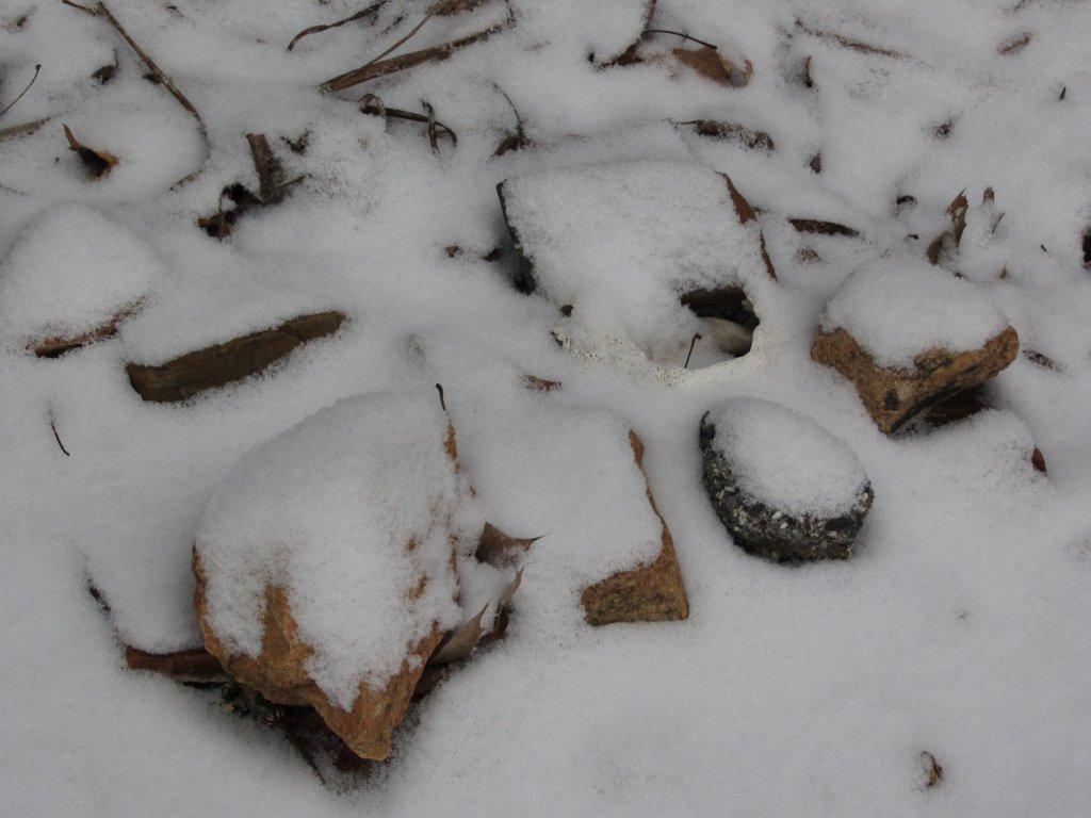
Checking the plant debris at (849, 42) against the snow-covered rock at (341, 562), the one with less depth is the snow-covered rock.
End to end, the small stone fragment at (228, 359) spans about 0.154 m.
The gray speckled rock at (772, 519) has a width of 0.113 m.
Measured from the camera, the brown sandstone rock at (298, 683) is 0.805 m away.
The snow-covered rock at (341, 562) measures 0.197 m across.
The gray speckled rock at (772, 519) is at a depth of 0.908 m.
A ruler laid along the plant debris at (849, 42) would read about 0.103 m.
